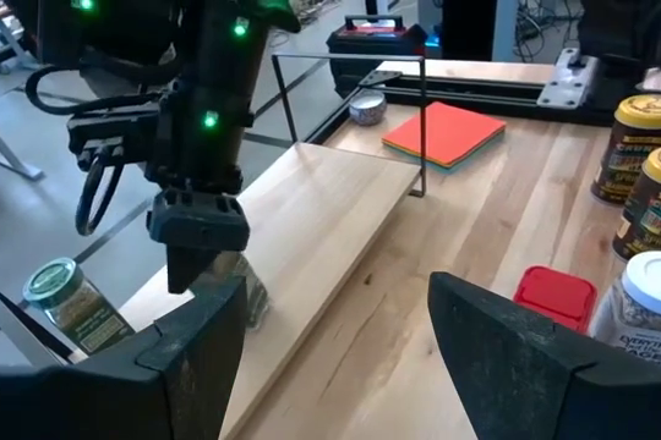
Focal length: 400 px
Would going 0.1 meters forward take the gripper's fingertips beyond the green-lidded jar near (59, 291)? nope
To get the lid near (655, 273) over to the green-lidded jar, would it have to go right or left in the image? left
